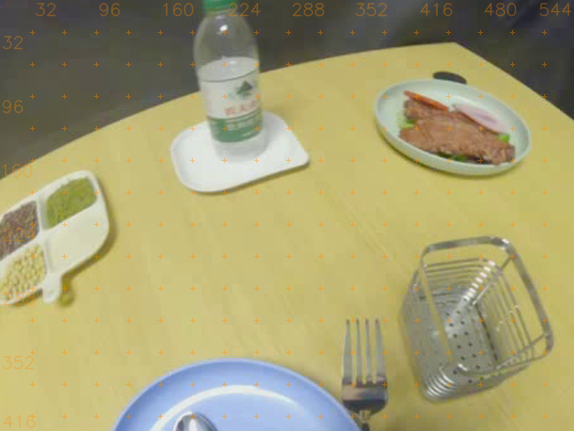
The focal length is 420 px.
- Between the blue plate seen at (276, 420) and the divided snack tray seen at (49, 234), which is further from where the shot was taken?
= divided snack tray
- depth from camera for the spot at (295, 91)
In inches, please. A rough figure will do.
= 24
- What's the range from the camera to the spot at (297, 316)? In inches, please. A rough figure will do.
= 14
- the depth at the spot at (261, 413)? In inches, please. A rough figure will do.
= 11
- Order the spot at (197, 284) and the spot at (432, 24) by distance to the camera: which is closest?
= spot at (197, 284)
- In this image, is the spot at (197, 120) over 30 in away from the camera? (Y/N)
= N.
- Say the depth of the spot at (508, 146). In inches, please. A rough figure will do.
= 17
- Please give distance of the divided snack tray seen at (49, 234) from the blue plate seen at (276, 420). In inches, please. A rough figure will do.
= 13
